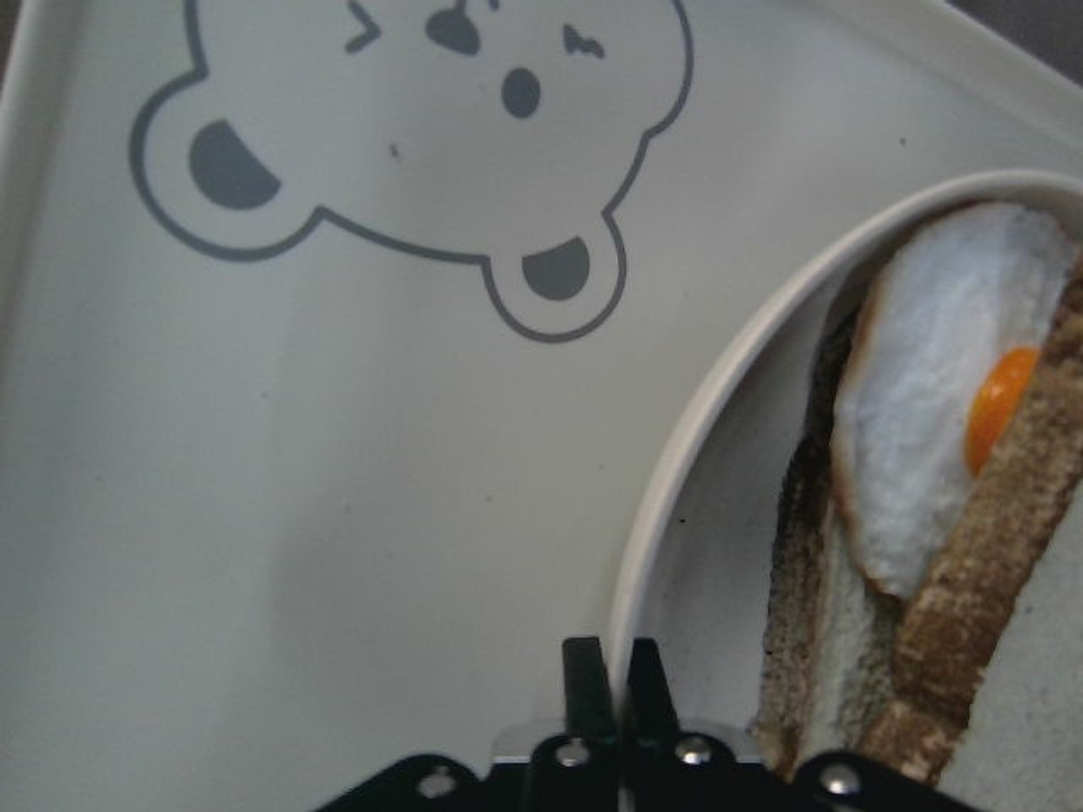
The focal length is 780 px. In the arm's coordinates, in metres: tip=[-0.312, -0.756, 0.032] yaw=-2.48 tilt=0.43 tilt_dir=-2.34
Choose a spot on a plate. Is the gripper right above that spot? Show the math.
Plate: at (686, 510)
Going straight down, the gripper lands at: (546, 644)
Gap right in the image ≈ 0.023 m
Gap up in the image ≈ 0.034 m
Image right, in the arm's axes = (cos(yaw), sin(yaw)) = (cos(-2.48), sin(-2.48)) = (-0.789, -0.614)
Image up, in the arm's axes = (-sin(yaw), cos(yaw)) = (0.614, -0.789)
Move = gap right * image right + gap up * image up = 0.023 * (-0.789, -0.614) + 0.034 * (0.614, -0.789) = (0.003, -0.041) m
Target = tip + move = (-0.312, -0.756) + (0.003, -0.041) = (-0.309, -0.797) m
Distance to move = sqrt(0.003^2 + (-0.041)^2) = 0.041 m
Lined up (within 0.02 m)? 0.041 >= 0.02, so no
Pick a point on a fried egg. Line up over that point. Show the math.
Fried egg: at (931, 389)
Going straight down, the gripper lands at: (546, 644)
Gap right in the image ≈ 0.068 m
Gap up in the image ≈ 0.060 m
Image right, in the arm's axes = (cos(yaw), sin(yaw)) = (cos(-2.48), sin(-2.48)) = (-0.789, -0.614)
Image up, in the arm's axes = (-sin(yaw), cos(yaw)) = (0.614, -0.789)
Move = gap right * image right + gap up * image up = 0.068 * (-0.789, -0.614) + 0.060 * (0.614, -0.789) = (-0.017, -0.089) m
Target = tip + move = (-0.312, -0.756) + (-0.017, -0.089) = (-0.329, -0.845) m
Distance to move = sqrt((-0.017)^2 + (-0.089)^2) = 0.091 m
Lined up already (within 0.02 m)? 0.091 >= 0.02, so no
